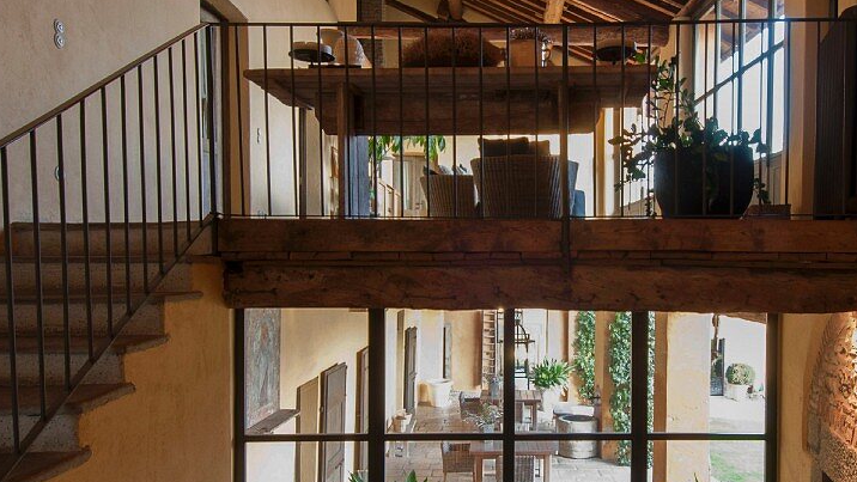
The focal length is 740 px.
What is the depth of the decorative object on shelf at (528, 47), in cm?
451.2
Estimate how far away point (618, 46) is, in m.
4.199
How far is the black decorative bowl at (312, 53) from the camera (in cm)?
404.7
